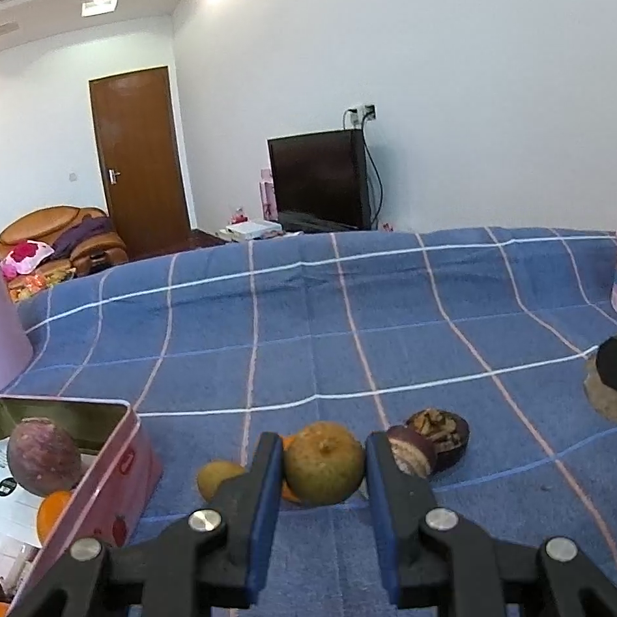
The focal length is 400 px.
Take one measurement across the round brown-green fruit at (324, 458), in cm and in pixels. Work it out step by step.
True span ≈ 2.5 cm
Edge pixels: (324, 421), (324, 504)
Apparent span = 504 - 421 = 83 px
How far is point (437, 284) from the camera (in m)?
0.381
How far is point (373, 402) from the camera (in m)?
0.261
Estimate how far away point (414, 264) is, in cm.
38.6
